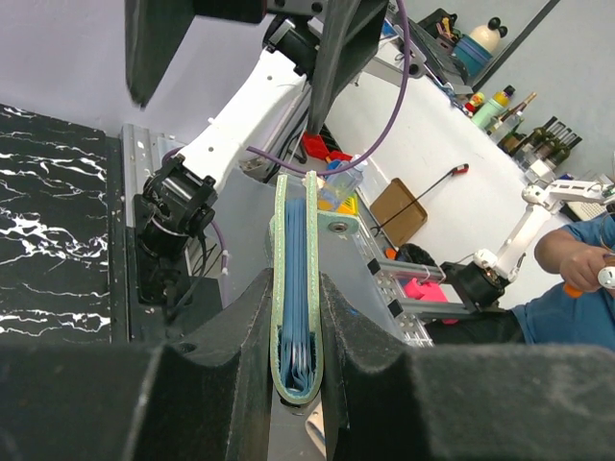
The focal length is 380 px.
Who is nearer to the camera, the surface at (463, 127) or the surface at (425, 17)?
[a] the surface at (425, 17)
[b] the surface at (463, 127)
[b] the surface at (463, 127)
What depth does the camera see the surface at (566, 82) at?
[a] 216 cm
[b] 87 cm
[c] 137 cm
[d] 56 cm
[a] 216 cm
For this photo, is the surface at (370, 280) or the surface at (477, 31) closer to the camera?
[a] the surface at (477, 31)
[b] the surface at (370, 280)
[b] the surface at (370, 280)
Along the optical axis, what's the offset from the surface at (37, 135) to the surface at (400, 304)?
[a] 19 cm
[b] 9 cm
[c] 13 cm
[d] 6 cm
[a] 19 cm
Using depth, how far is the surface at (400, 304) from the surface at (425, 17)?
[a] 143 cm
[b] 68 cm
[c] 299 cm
[c] 299 cm
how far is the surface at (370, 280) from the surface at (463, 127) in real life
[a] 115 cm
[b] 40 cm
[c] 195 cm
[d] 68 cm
[c] 195 cm
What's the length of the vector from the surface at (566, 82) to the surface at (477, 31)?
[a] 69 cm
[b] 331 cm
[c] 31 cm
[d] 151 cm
[a] 69 cm
